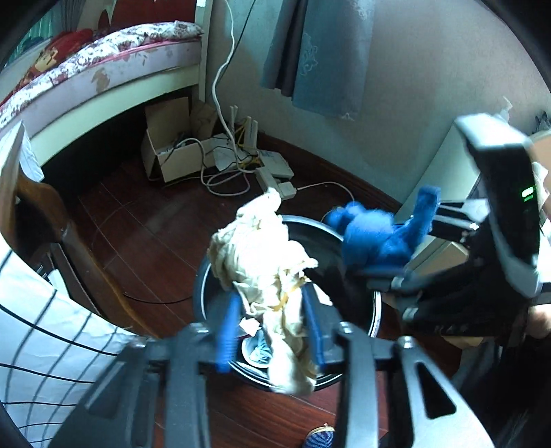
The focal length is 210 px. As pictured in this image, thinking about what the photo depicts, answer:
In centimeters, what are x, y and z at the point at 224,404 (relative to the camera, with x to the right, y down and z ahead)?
(-9.2, 35.1, 32.8)

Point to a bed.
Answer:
[96,65]

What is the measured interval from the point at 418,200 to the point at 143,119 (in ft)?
3.093

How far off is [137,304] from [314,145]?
2.462 ft

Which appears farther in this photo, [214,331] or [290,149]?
[290,149]

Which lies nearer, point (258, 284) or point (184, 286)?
point (258, 284)

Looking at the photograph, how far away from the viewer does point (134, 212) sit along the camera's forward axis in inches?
22.41

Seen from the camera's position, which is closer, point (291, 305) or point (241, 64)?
point (291, 305)

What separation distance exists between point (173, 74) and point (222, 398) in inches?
39.03

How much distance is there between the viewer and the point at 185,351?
63 millimetres

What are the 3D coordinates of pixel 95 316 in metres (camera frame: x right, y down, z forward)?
(-0.125, 0.058, 0.105)

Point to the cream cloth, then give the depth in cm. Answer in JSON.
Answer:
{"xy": [262, 255], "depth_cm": 11.3}

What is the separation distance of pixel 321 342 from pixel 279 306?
0.121ft

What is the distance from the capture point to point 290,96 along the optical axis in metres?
0.489

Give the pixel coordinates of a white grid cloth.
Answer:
(45, 331)

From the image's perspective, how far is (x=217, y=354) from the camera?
0.067m

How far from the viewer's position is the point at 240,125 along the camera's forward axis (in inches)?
31.52

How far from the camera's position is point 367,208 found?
2.281 feet

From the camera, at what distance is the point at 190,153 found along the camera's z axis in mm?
628

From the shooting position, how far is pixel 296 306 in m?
0.104

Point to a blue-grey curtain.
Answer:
(317,55)
